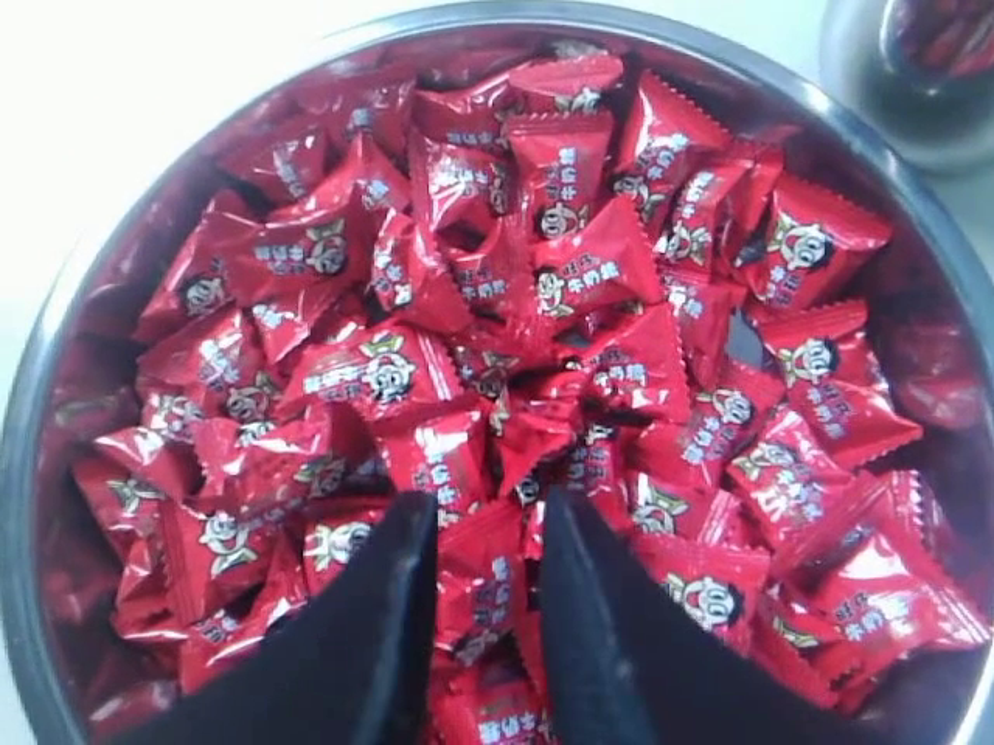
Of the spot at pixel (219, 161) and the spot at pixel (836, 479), the spot at pixel (836, 479) is lower.
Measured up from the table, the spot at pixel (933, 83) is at 3 centimeters.
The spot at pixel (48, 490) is 2 centimeters above the table.
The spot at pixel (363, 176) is 2 centimeters above the table.
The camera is 19 centimeters above the table.
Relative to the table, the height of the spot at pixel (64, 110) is 0 centimeters.
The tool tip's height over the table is 6 centimeters.
